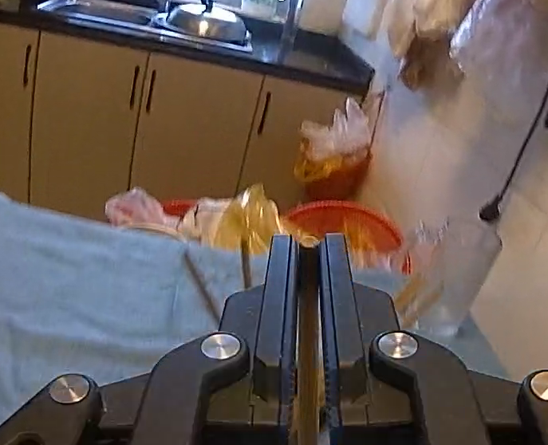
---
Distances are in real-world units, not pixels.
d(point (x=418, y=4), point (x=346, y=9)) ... 83.3 cm
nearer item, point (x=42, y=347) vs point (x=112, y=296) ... Point (x=42, y=347)
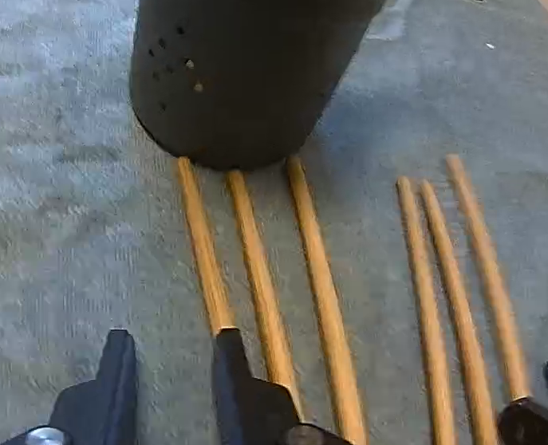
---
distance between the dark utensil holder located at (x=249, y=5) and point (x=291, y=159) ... 7.2 cm
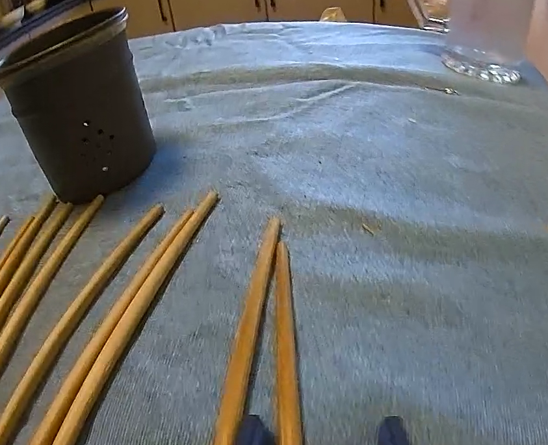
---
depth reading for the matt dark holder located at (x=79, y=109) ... 18.9 cm
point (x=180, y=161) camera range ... 24.1 cm
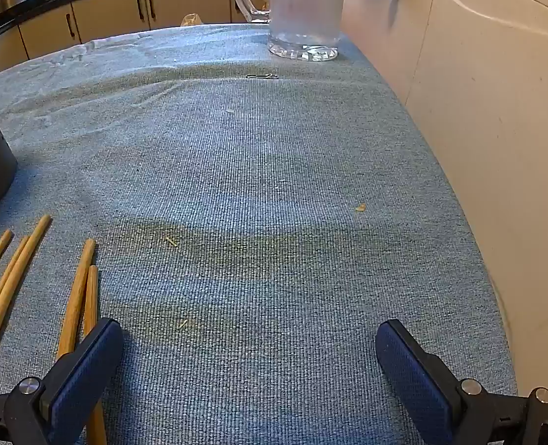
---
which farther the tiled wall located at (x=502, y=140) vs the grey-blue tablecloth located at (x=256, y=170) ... The tiled wall
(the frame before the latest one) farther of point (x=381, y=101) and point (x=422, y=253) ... Point (x=381, y=101)
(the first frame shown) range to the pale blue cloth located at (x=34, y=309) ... 48.2 cm
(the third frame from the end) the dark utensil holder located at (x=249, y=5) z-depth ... 11.4 cm
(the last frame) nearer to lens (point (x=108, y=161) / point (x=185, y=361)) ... Point (x=185, y=361)
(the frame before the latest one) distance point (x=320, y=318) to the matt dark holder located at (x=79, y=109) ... 16.3 cm
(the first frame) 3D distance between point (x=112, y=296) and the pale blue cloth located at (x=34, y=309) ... 9.5 cm
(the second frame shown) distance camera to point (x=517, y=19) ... 33.5 cm
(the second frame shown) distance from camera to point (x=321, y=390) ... 13.8 cm
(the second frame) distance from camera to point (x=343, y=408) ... 13.3 cm
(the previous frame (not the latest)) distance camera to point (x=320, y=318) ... 14.6 cm
